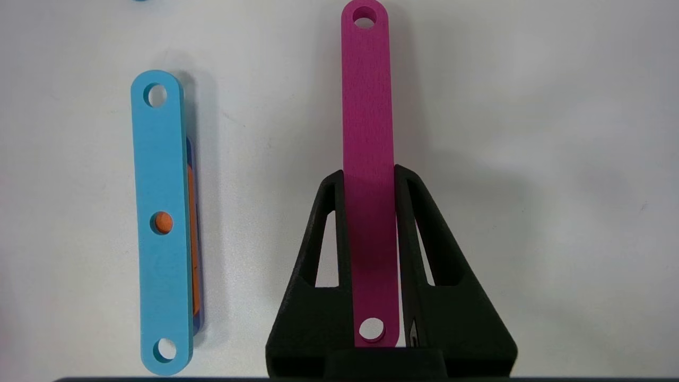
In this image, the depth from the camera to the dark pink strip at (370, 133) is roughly 0.126 m.
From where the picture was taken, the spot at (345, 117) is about 0.127 m away.
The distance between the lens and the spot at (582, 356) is 0.137 m.
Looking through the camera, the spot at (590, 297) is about 0.136 m away.
